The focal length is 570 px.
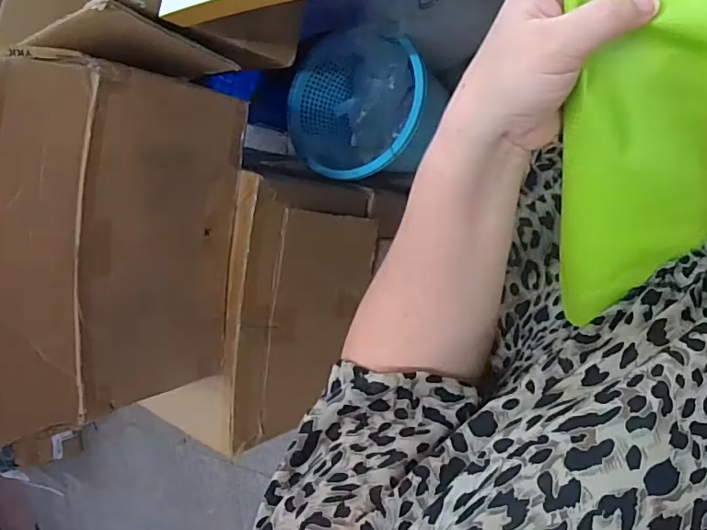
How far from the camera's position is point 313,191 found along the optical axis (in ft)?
2.629

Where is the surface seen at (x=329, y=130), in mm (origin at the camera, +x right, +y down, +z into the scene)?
(-53, -247, 1051)

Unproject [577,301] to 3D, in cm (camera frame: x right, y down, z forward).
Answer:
(13.5, 2.3, 32.5)

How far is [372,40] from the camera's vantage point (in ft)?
3.029

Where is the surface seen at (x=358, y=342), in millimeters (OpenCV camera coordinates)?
(2, 50, 366)

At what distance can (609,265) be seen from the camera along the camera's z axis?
29.6cm

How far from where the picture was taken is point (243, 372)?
779 mm

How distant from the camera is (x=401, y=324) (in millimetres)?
329

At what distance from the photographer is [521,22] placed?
0.742ft

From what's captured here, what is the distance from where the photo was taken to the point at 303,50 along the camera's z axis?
101.1 centimetres

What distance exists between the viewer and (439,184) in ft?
0.927

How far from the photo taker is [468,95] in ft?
0.811
